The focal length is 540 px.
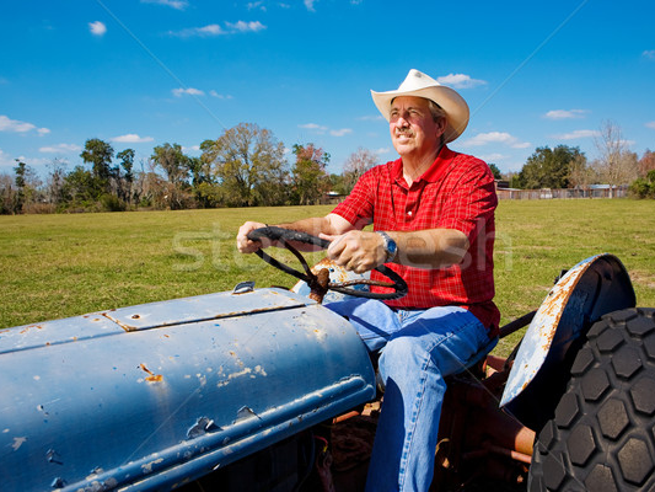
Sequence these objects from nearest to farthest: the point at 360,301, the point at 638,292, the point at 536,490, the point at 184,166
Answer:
the point at 536,490, the point at 360,301, the point at 638,292, the point at 184,166

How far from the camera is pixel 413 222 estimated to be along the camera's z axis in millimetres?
2889

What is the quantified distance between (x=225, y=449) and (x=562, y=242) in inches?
510

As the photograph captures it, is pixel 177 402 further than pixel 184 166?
No

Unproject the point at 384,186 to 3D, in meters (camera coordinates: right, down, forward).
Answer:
(0.33, -0.35, 3.13)

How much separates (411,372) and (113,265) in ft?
31.7

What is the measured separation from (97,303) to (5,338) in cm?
607

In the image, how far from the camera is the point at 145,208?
5384 cm

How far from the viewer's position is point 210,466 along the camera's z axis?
138cm

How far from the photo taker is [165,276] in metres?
9.17

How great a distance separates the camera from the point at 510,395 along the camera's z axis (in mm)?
1822

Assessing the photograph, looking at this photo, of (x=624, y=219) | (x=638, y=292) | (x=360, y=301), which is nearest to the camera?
(x=360, y=301)

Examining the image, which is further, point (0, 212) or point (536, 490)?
point (0, 212)

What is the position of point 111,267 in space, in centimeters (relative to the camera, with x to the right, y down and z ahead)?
(-408, 41, 1023)

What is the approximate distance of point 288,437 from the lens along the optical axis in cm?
162

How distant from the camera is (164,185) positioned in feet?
199

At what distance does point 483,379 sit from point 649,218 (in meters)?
21.5

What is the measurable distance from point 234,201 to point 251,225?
55712mm

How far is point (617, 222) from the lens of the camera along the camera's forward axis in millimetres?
19165

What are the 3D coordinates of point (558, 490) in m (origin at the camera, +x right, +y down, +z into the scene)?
(0.73, 0.77, 1.68)

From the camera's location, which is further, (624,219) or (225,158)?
(225,158)

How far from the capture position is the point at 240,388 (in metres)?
1.49

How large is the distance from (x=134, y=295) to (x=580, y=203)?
39075mm
